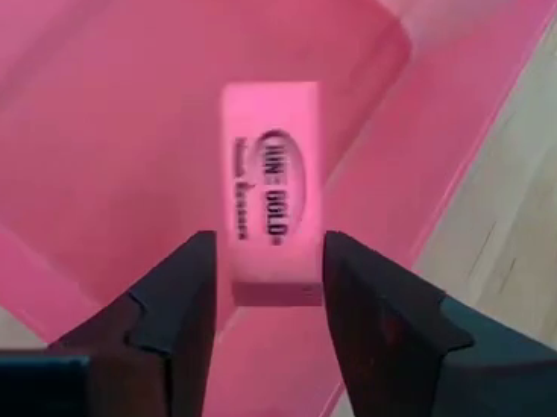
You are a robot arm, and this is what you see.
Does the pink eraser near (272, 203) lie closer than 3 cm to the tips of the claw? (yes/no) yes
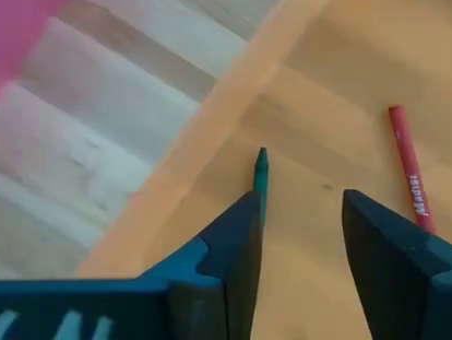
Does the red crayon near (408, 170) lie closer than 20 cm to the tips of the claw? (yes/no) yes
